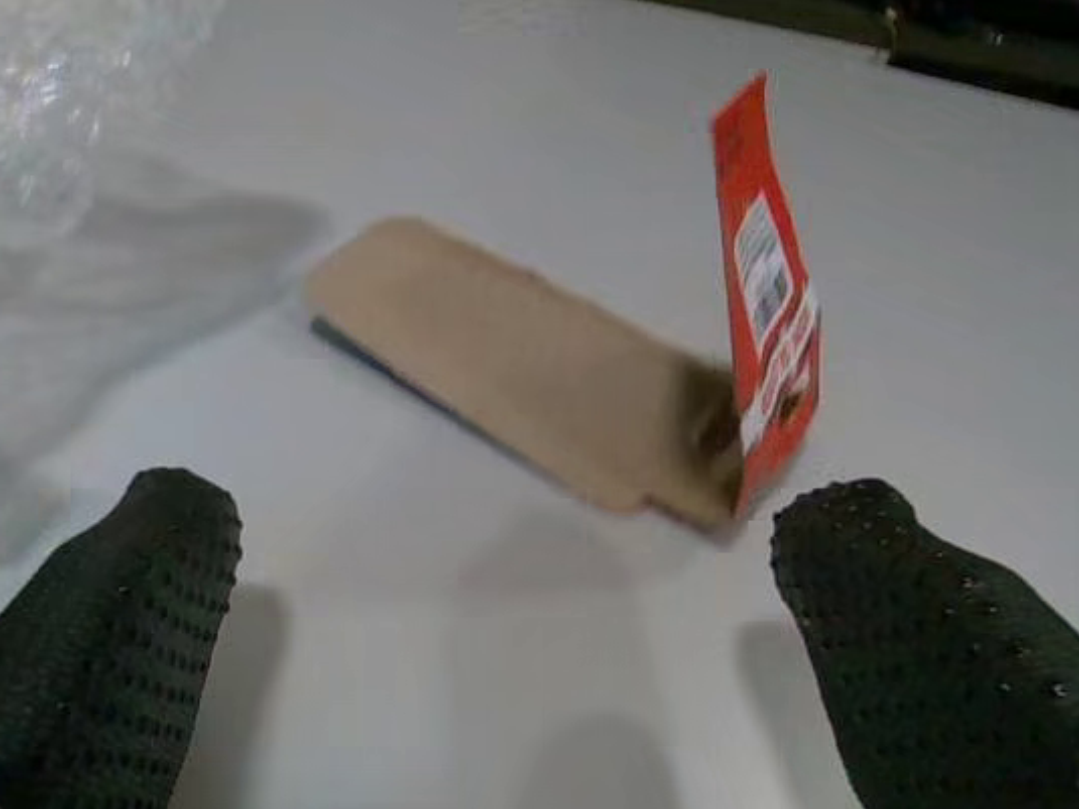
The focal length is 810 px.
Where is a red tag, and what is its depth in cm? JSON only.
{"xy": [773, 309], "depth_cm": 14.0}
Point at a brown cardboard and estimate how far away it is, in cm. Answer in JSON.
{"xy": [612, 410], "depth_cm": 16.5}
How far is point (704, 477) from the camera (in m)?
0.154
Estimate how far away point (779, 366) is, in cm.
14.4
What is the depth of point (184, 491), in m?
0.091
